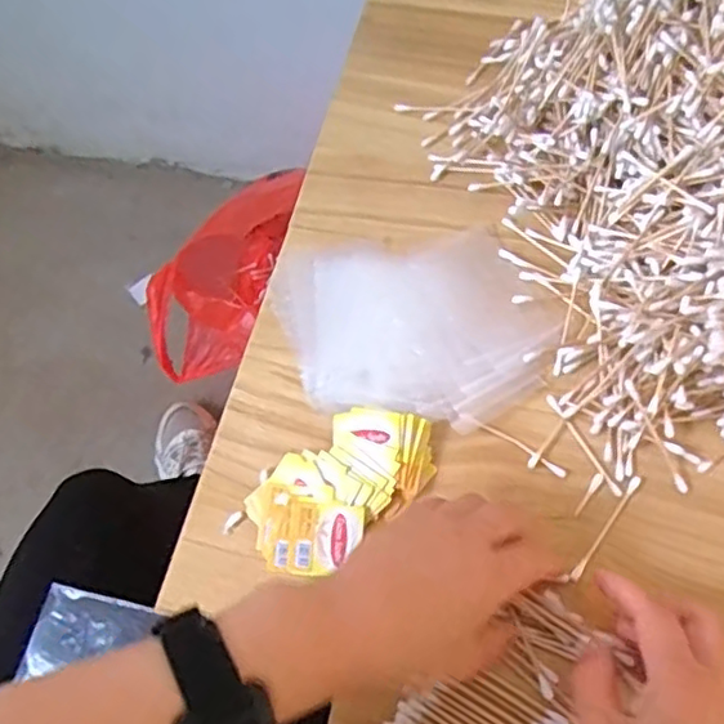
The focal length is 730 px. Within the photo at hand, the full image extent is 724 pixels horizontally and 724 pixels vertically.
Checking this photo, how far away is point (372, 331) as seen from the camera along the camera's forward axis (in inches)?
18.31

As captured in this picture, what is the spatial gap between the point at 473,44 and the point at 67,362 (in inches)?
32.71

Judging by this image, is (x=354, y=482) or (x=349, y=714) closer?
(x=349, y=714)

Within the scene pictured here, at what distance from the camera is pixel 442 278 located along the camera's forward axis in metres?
0.488

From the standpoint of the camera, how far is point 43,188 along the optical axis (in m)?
1.318

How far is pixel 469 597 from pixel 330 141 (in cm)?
37.0

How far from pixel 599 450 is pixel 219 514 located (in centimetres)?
23.2

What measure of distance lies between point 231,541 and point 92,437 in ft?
2.367

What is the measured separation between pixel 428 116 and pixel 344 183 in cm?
8.5

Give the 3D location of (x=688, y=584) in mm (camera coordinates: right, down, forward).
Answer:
(180, 122, 402)

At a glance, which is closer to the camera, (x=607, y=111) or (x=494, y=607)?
(x=494, y=607)

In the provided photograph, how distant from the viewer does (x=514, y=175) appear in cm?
50.8

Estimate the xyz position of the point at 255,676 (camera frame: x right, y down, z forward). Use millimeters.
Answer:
(-40, 119, 277)

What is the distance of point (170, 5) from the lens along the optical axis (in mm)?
1127

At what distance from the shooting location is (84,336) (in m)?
1.193

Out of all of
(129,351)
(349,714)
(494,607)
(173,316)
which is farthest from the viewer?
(129,351)

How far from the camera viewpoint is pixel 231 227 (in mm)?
920

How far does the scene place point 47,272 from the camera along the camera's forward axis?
1.236m

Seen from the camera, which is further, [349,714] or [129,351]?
[129,351]

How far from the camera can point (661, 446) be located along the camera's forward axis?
42.4cm

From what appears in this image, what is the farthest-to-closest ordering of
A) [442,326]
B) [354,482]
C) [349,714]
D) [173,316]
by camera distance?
[173,316] → [442,326] → [354,482] → [349,714]

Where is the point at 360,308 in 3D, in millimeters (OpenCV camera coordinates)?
(-1, -35, 474)

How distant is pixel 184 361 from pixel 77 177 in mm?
545
